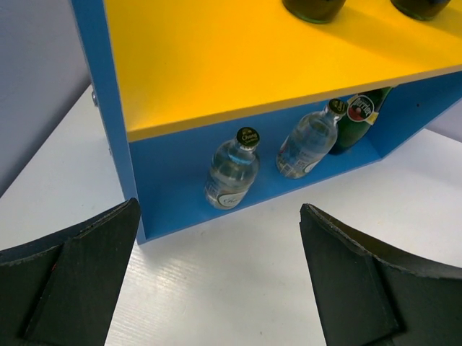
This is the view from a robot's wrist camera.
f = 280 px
the soda bottle at pixel (234,166) fingertip range: 20.3 centimetres
the dark green bottle at pixel (364,104) left-right relation to gripper: right
the green cap at pixel (247,136) L/R: right
